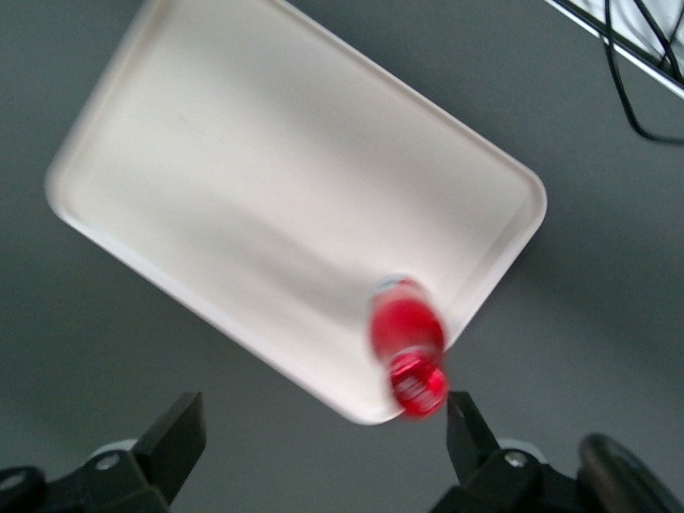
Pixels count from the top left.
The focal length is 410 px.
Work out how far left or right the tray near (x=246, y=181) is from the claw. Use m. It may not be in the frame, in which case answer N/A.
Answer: left: 0.083
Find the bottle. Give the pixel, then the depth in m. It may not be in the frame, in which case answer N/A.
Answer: (x=408, y=348), 0.233 metres
